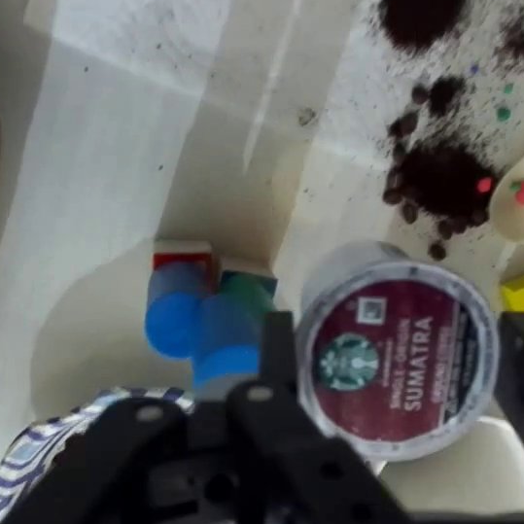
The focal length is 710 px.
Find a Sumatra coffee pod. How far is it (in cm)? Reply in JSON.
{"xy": [397, 332], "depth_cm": 16.6}
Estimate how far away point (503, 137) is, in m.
0.388
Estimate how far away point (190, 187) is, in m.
0.373
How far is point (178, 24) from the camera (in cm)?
34.9
